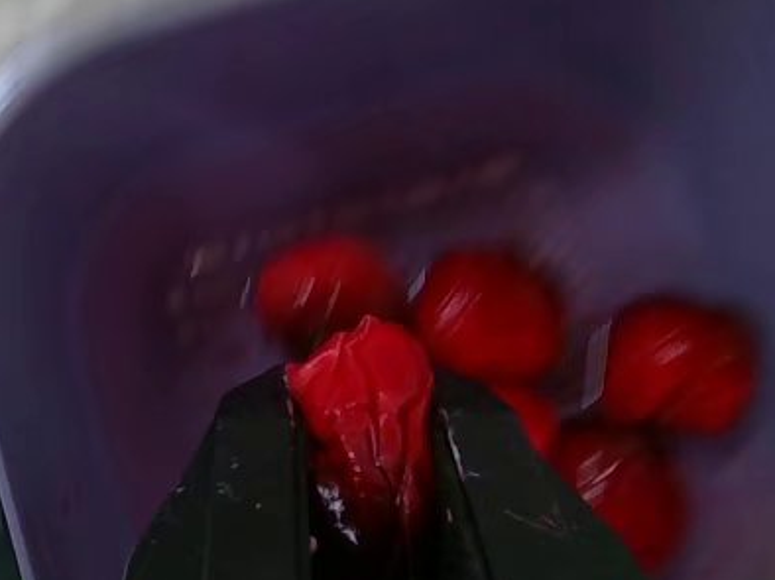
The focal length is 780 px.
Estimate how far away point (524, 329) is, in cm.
14.2
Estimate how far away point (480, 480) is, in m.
0.067
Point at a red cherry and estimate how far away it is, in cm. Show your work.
Location: (488, 319)
Edge pixels: (414, 317), (563, 317)
Span in pixels = 563 - 414 = 149 px
Actual span ≈ 2.8 cm
Distance from the camera = focal length * actual span / span in pixels = 780 * 2.8 / 149 = 14.7 cm
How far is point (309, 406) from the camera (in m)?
0.079
